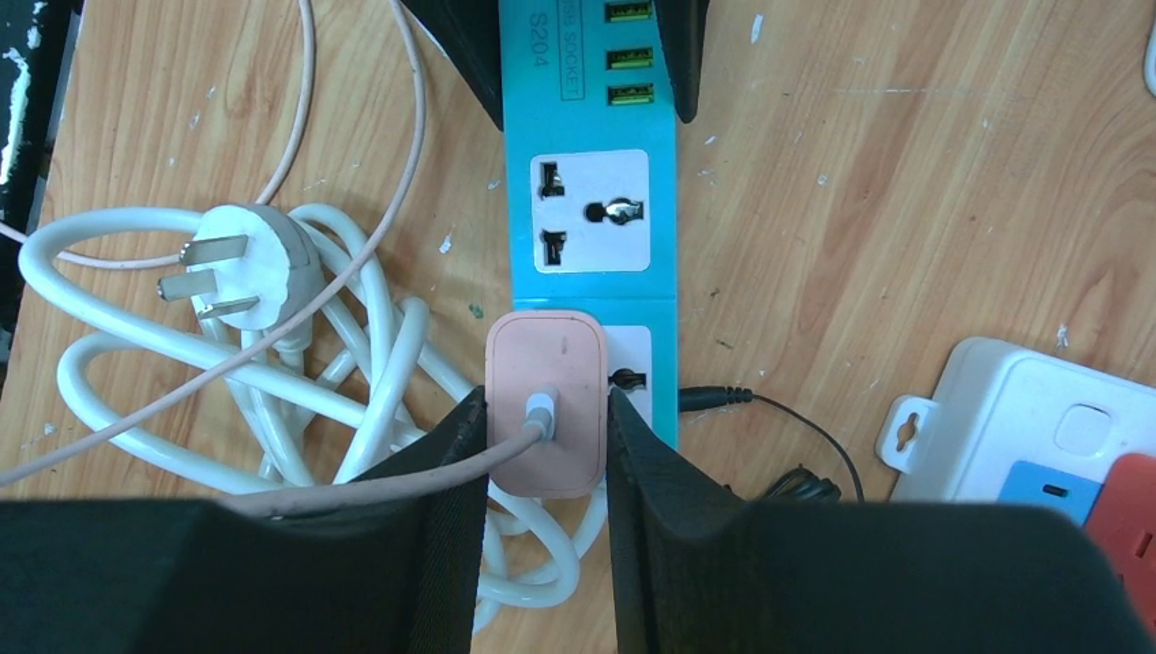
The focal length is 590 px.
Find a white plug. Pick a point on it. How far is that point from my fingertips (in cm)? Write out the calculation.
Where the fingertips would meet: at (549, 400), depth ≈ 14.9 cm
White plug: at (251, 279), depth ≈ 15.8 cm
Forward = object depth - fingertip depth = 15.8 - 14.9 = 0.9 cm
Right of the fingertips ≈ -8.1 cm
Down from the fingertips ≈ -3.1 cm
Distance = √(forward² + right² + down²) = √(0.9² + (-8.1)² + (-3.1)²) = 8.7 cm
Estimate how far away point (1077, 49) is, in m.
0.19
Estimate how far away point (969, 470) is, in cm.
18.2
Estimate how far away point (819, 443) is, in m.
0.21
